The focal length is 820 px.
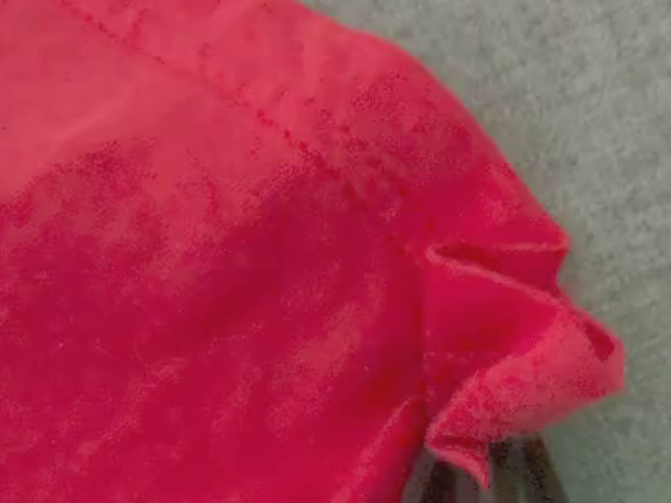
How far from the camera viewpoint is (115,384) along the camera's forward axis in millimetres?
107

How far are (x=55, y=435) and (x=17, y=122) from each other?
0.041 metres

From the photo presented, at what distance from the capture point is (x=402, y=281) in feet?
0.326

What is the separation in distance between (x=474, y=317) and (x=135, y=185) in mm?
44

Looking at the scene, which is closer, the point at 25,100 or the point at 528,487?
the point at 528,487

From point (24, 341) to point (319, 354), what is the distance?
0.038 metres

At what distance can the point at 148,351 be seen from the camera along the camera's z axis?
0.348 feet

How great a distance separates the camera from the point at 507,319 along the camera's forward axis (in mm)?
92

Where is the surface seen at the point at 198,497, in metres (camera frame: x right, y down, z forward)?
(-0.017, 0.030, 0.102)

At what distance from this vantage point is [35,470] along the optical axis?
4.25 inches

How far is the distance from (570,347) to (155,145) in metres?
0.057

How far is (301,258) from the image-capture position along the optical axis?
0.102 m

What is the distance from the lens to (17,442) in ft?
0.360

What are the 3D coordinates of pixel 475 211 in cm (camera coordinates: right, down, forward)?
(1.7, -0.5, 9.8)

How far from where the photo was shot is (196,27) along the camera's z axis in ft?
0.372

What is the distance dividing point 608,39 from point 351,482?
6.4 centimetres

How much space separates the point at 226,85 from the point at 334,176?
1.9 centimetres

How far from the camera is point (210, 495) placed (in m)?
0.101

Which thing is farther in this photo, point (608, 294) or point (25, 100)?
point (25, 100)

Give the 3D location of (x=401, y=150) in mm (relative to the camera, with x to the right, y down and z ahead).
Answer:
(8, -12, 100)
